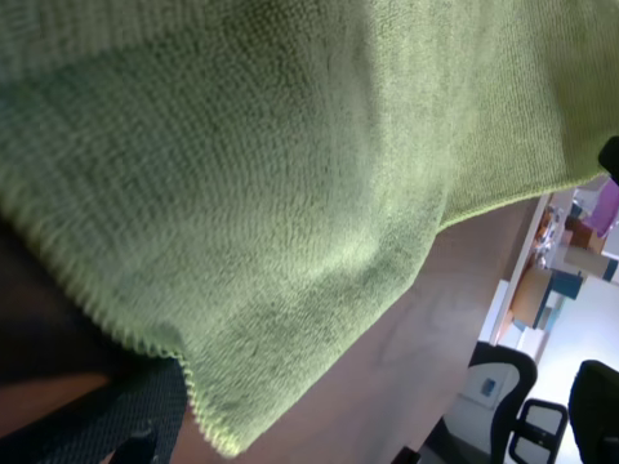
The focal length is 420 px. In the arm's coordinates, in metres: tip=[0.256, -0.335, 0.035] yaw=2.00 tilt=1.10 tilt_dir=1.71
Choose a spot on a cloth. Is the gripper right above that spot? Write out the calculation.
Cloth: at (228, 152)
Going straight down, the gripper lands at: (221, 306)
Error right in the image: about 0.015 m
Error up in the image: about 0.038 m
Image right, in the arm's axes = (cos(yaw), sin(yaw)) = (cos(2.00), sin(2.00)) = (-0.416, 0.909)
Image up, in the arm's axes = (-sin(yaw), cos(yaw)) = (-0.909, -0.416)
Move = error right * image right + error up * image up = 0.015 * (-0.416, 0.909) + 0.038 * (-0.909, -0.416) = (-0.041, -0.002) m
Goal = tip + move = (0.256, -0.335) + (-0.041, -0.002) = (0.215, -0.337) m
Length of the move = sqrt((-0.041)^2 + (-0.002)^2) = 0.041 m
Lined up (within 0.02 m)? 0.041 >= 0.02, so no
